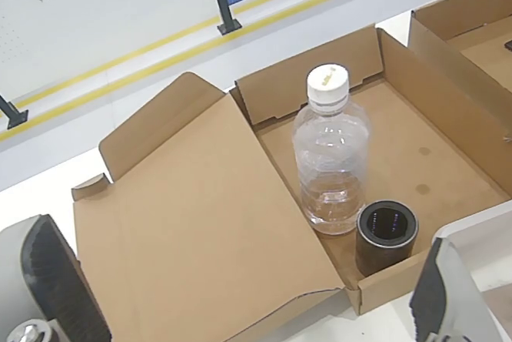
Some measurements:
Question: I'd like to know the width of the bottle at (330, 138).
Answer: 61 millimetres wide.

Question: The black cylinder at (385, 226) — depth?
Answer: Estimated at 338 millimetres.

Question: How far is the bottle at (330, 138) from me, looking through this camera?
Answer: Maybe 296 millimetres.

